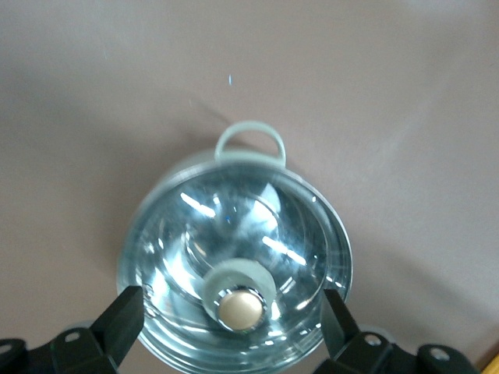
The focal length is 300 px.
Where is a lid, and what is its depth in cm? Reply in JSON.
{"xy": [236, 245], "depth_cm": 42.3}
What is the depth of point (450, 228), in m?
0.48
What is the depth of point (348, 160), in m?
0.44
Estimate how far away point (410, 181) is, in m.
0.45
